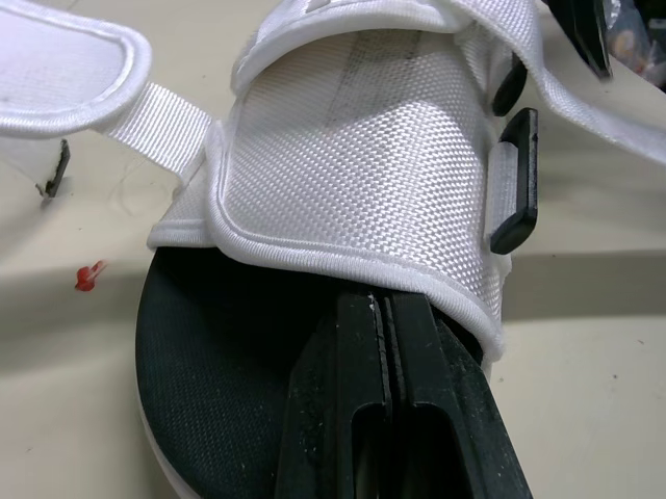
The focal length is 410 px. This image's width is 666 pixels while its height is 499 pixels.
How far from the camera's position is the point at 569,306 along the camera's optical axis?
0.122 m

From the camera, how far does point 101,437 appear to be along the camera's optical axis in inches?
4.06

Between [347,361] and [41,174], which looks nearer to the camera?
[347,361]

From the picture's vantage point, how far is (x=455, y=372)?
6.4cm

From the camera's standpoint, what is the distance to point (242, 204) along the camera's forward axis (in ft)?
0.324

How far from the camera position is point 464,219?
9.3 cm

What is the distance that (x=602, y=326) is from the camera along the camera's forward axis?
117 millimetres

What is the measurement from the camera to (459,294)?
0.084 meters

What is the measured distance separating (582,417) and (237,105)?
0.124 meters

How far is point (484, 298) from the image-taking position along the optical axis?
0.093 metres

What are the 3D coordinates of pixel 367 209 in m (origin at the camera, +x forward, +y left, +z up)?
(0.085, -0.007, 0.008)

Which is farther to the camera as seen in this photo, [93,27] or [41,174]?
[41,174]

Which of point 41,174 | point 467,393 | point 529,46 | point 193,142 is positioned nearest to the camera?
point 467,393

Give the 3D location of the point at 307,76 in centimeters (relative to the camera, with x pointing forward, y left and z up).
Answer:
(10.4, 0.7, 4.4)

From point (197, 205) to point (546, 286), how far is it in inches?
4.23

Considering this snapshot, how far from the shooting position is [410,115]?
95 mm

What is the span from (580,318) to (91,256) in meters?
0.163

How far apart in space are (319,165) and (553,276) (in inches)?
3.35

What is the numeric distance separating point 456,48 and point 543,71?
0.022 m

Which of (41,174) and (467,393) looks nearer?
(467,393)

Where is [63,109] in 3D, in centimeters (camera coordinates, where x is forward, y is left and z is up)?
(10.2, 6.8, 3.5)

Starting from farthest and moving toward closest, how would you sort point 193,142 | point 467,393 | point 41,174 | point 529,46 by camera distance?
point 41,174 > point 193,142 > point 529,46 > point 467,393

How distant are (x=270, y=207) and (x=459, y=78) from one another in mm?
58
